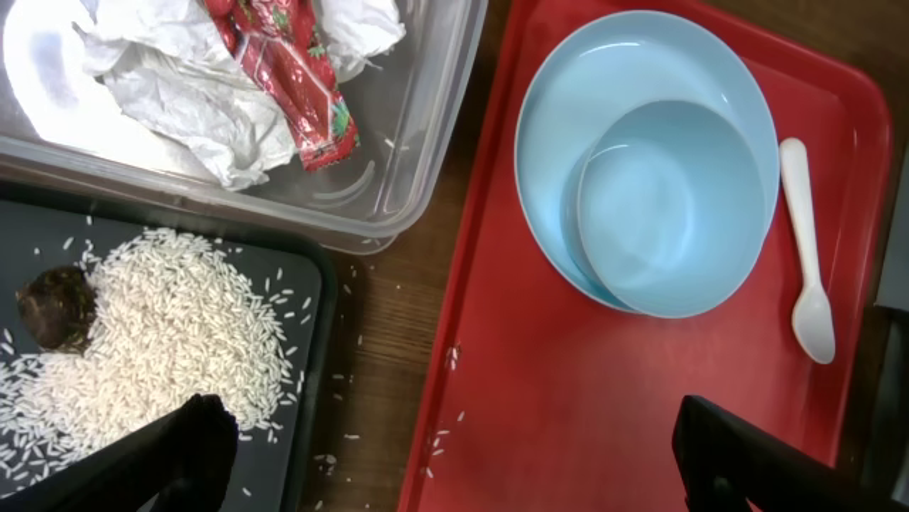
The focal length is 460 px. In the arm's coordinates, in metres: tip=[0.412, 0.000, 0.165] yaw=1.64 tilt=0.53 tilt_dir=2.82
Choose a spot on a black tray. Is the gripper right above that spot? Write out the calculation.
Black tray: at (307, 425)
Going straight down, the gripper lands at: (386, 323)
Gap right in the picture ≈ -0.043 m
Gap up in the picture ≈ -0.056 m
Picture right, in the arm's axes = (cos(yaw), sin(yaw)) = (cos(1.64), sin(1.64)) = (-0.069, 0.998)
Picture up, in the arm's axes = (-sin(yaw), cos(yaw)) = (-0.998, -0.069)
Move = gap right · picture right + gap up · picture up = -0.043 · (-0.069, 0.998) + (-0.056) · (-0.998, -0.069) = (0.059, -0.039) m
Target = tip + move = (0.412, 0.000) + (0.059, -0.039) = (0.471, -0.039) m
Length of the move = √(0.059² + (-0.039)²) = 0.071 m
Lined up (within 0.02 m)? 0.071 ≥ 0.02, so no
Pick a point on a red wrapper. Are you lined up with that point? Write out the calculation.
Red wrapper: at (284, 78)
Going straight down, the gripper lands at: (386, 323)
Gap right in the picture ≈ -0.054 m
Gap up in the picture ≈ 0.124 m
Picture right, in the arm's axes = (cos(yaw), sin(yaw)) = (cos(1.64), sin(1.64)) = (-0.069, 0.998)
Picture up, in the arm's axes = (-sin(yaw), cos(yaw)) = (-0.998, -0.069)
Move = gap right · picture right + gap up · picture up = -0.054 · (-0.069, 0.998) + 0.124 · (-0.998, -0.069) = (-0.120, -0.062) m
Target = tip + move = (0.412, 0.000) + (-0.120, -0.062) = (0.292, -0.062) m
Length of the move = √((-0.120)² + (-0.062)²) = 0.135 m
Lined up (within 0.02 m)? 0.135 ≥ 0.02, so no
